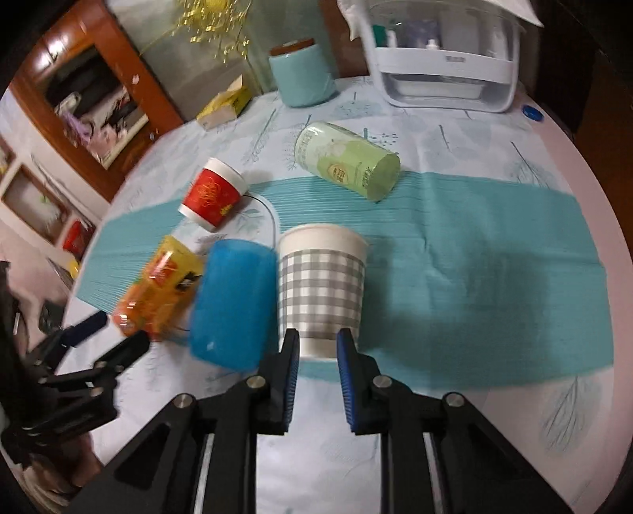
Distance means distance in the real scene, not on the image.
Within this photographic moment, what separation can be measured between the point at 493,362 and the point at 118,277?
537 millimetres

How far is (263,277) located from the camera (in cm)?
18.7

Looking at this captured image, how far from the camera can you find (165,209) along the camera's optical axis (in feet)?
1.191

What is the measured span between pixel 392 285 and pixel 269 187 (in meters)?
0.203

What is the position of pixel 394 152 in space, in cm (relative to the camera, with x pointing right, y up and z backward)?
(9.9, 15.3, -27.1)

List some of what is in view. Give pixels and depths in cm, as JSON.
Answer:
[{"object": "grey checked paper cup", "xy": [321, 288], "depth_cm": 14.7}]

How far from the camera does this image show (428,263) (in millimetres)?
199

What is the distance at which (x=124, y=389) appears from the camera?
22.5 cm

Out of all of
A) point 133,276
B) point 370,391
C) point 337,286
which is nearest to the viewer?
point 370,391

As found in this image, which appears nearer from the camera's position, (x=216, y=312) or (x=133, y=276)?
(x=216, y=312)

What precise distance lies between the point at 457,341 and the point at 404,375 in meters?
0.051

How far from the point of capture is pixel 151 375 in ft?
0.733

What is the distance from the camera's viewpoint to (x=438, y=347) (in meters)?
0.167

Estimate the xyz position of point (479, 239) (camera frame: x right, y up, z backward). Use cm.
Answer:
(15.6, 3.2, -19.4)

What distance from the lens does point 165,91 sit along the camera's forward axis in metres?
0.481

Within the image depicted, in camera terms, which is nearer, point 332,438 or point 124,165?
point 332,438

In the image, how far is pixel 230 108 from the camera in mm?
424

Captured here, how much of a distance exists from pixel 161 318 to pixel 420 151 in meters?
0.370
